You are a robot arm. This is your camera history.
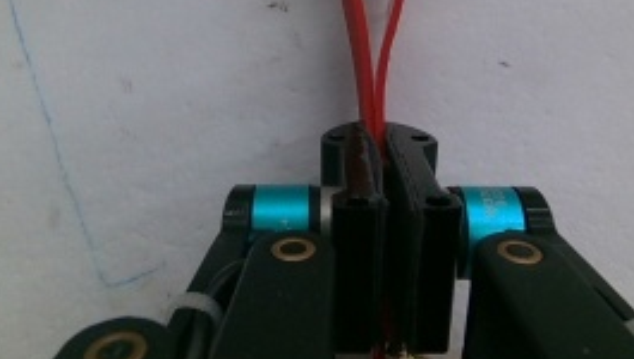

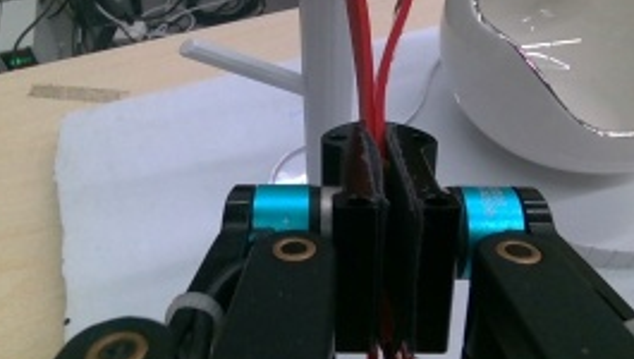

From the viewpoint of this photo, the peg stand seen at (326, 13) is 166mm away.
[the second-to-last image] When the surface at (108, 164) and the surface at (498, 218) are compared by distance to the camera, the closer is the surface at (498, 218).
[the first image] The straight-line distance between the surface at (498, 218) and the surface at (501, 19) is 66mm.
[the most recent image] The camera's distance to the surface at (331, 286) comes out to 66mm.
